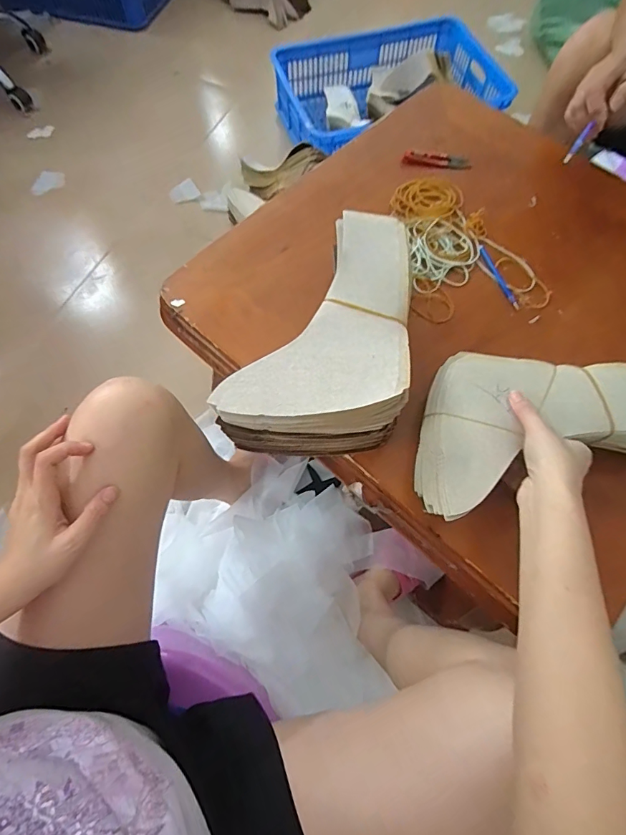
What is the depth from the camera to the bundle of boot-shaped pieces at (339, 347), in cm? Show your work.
Edges: (402, 225), (241, 448)
Physical size across the line of sight ≈ 29.0 cm
Size in the image = √((402 − 241)² + (448 − 225)²) = 275 px
Focal length ≈ 440 px
Depth = focal length × physical size / size in the image = 440 × 29.0 / 275 = 46.4 cm
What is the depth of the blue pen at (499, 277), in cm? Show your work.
Edges: (479, 247), (517, 309)
Physical size across the line of sight ≈ 9.6 cm
Size in the image = √((517 − 479)² + (309 − 247)²) = 73 px
Depth = focal length × physical size / size in the image = 440 × 9.6 / 73 = 57.9 cm
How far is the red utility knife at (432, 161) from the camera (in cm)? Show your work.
Edges: (402, 157), (470, 164)
Physical size across the line of sight ≈ 10.2 cm
Size in the image = √((470 − 402)² + (164 − 157)²) = 68 px
Depth = focal length × physical size / size in the image = 440 × 10.2 / 68 = 66.0 cm
